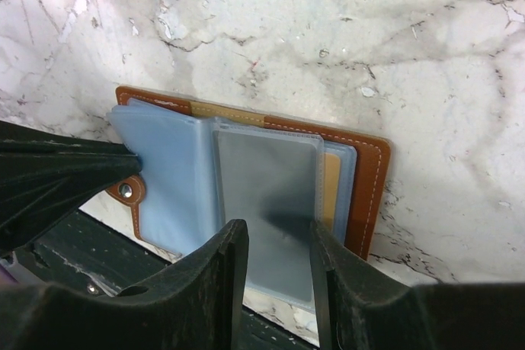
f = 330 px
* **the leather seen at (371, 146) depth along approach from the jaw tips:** 1.6cm
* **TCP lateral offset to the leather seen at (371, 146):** right by 3.8cm
